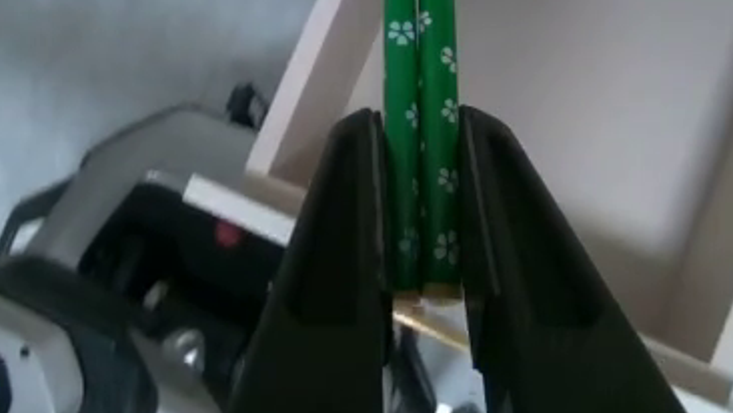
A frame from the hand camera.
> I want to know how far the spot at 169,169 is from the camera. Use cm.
around 74.9 centimetres
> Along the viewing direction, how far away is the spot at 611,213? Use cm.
around 55.1 centimetres
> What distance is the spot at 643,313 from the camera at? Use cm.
around 54.8 centimetres
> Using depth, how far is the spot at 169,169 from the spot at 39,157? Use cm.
around 44.7 centimetres
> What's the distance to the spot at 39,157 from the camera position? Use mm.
around 1068 millimetres
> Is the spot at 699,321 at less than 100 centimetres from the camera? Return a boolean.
true
